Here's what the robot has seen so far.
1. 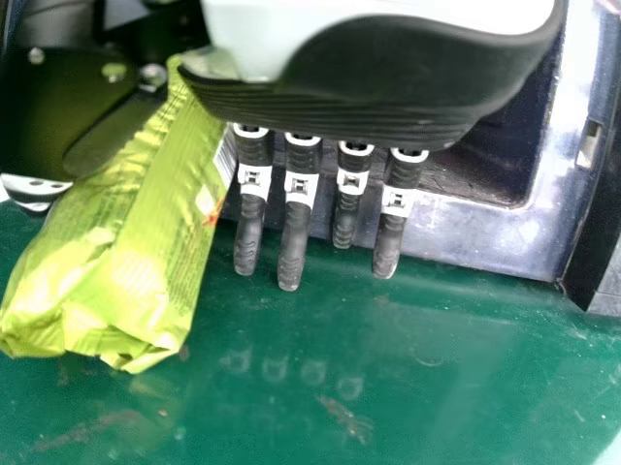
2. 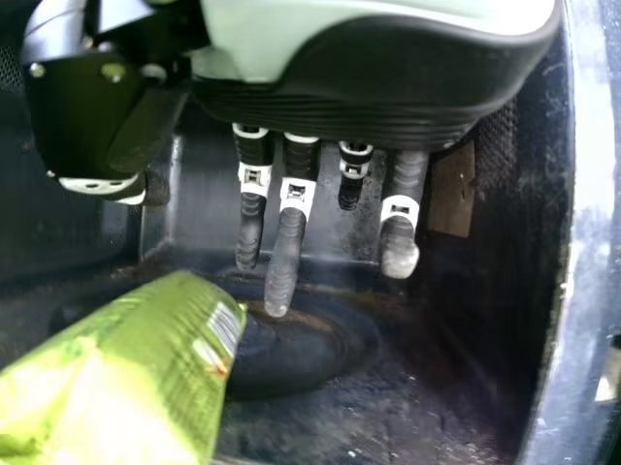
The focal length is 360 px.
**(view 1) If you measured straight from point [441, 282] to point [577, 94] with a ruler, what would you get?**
4.8 inches

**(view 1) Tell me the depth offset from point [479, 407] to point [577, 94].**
1.8 inches

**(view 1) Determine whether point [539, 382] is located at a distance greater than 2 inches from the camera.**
yes

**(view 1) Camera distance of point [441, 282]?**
6.7 inches

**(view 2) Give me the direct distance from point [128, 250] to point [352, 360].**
11.7 inches

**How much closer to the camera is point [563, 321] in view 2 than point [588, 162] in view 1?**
2.5 inches

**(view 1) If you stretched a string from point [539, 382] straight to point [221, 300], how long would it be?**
5.1 inches

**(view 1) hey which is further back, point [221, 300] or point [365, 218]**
point [365, 218]

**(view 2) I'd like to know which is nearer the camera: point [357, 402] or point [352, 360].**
point [357, 402]

